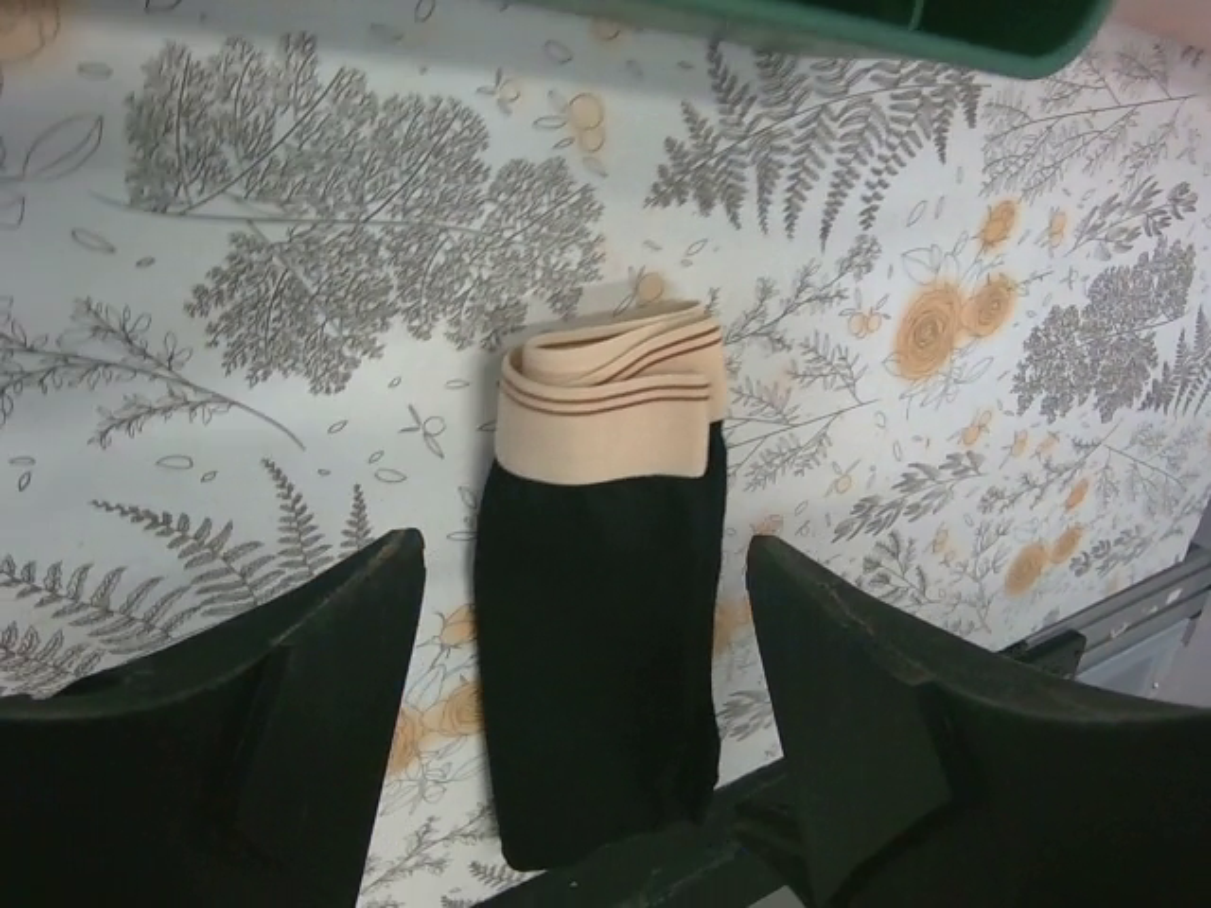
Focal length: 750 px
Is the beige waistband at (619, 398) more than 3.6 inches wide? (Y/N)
N.
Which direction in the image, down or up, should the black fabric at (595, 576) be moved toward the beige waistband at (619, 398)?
Up.
